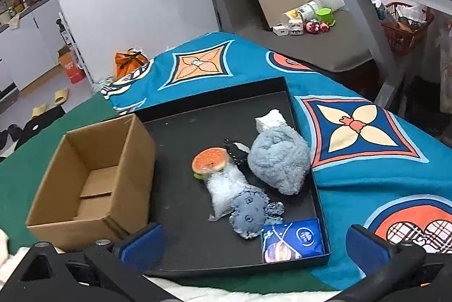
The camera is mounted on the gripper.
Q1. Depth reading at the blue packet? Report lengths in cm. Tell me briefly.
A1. 31.5 cm or so.

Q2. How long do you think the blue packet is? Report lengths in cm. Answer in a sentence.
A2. I'd say 7.0 cm.

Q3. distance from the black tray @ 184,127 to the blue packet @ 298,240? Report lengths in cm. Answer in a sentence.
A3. I get 31.6 cm.

